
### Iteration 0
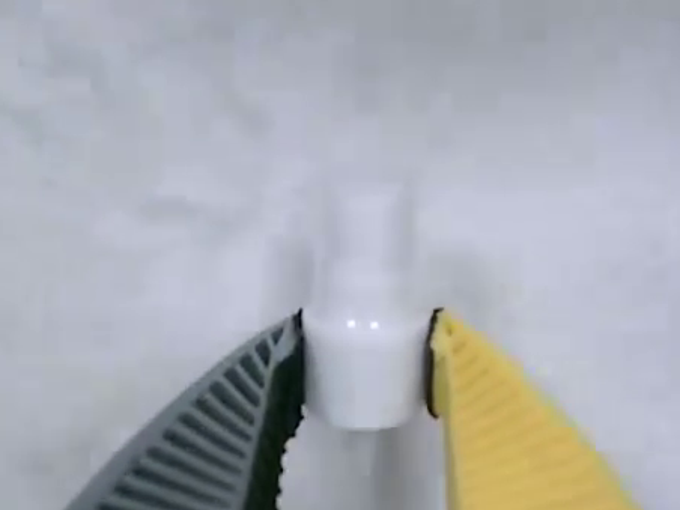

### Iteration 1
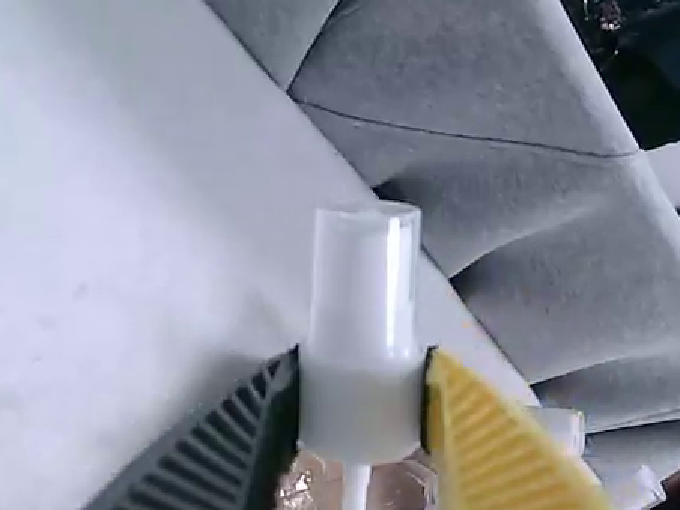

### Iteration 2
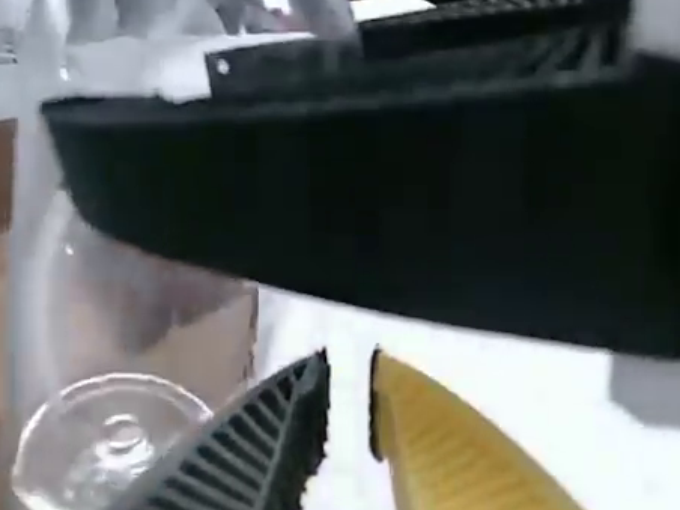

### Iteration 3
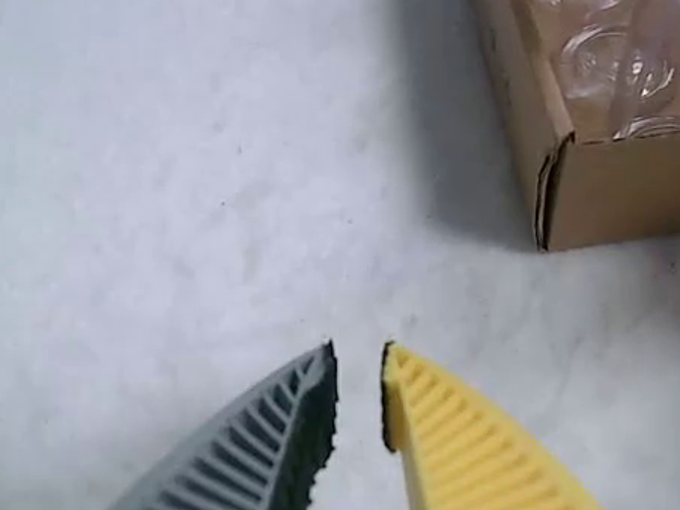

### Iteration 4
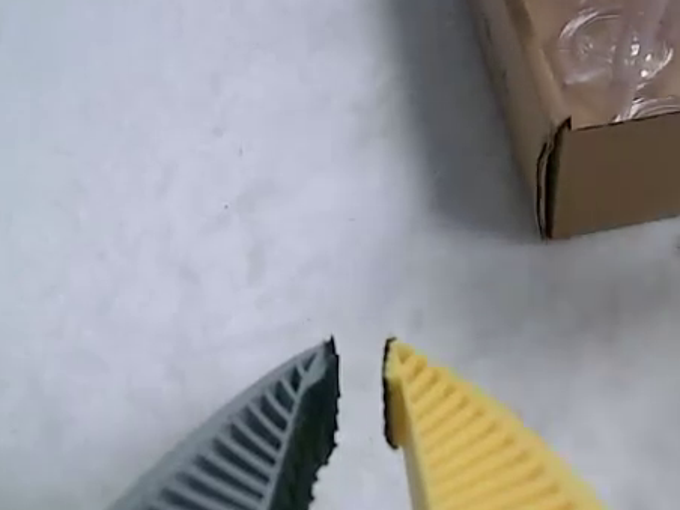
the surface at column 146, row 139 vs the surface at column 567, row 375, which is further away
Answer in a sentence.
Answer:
Of the surface at column 146, row 139 and the surface at column 567, row 375, the one sitting further away is the surface at column 146, row 139.
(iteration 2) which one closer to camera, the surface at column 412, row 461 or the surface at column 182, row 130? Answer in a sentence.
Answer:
For the surface at column 412, row 461 versus the surface at column 182, row 130, closer to the camera is the surface at column 182, row 130.
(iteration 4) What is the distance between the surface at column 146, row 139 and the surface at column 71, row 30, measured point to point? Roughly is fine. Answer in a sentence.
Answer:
Between the surface at column 146, row 139 and the surface at column 71, row 30, the distance is 7 cm.
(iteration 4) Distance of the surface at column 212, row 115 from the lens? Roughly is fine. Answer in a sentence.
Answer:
Measured from the camera, the surface at column 212, row 115 is 24 cm away.
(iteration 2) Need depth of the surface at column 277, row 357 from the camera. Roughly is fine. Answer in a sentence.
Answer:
The z-distance from the camera to the surface at column 277, row 357 is 28 cm.
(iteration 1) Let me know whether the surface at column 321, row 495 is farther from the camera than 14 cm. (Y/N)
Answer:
Y
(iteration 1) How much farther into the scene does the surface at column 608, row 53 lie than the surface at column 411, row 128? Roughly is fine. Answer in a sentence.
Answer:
The distance from the camera to the surface at column 608, row 53 minus the distance to the surface at column 411, row 128 comes out to 67 cm.
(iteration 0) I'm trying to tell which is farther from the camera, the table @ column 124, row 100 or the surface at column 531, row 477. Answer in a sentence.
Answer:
Of the table @ column 124, row 100 and the surface at column 531, row 477, the one with the larger depth is the table @ column 124, row 100.
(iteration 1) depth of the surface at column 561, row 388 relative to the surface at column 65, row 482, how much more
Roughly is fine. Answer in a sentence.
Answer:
The surface at column 561, row 388 is more remote from the camera than the surface at column 65, row 482 by 28 cm.
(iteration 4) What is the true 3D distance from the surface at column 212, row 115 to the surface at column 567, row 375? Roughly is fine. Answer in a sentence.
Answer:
From the surface at column 212, row 115 to the surface at column 567, row 375 it is 14 cm.
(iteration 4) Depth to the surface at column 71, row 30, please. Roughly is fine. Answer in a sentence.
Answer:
The surface at column 71, row 30 lies at roughly 27 cm from the camera.
